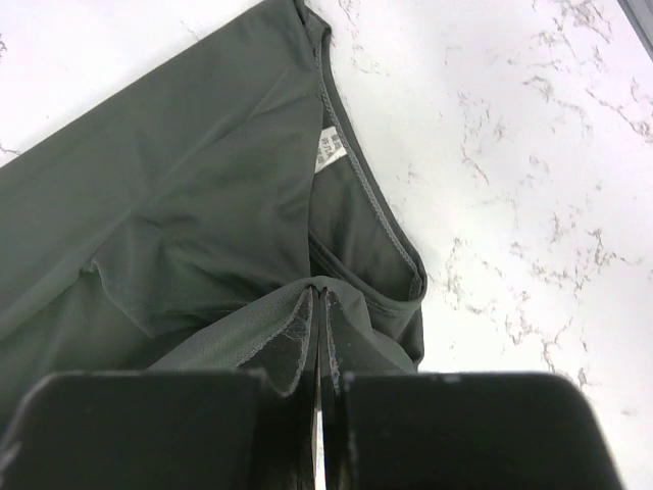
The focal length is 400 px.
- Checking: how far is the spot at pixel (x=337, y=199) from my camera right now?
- 26.4 cm
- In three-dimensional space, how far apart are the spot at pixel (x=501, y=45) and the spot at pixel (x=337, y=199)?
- 14.9 cm
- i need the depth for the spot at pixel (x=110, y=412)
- 3.2 cm
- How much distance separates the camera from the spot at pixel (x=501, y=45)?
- 26.2 cm
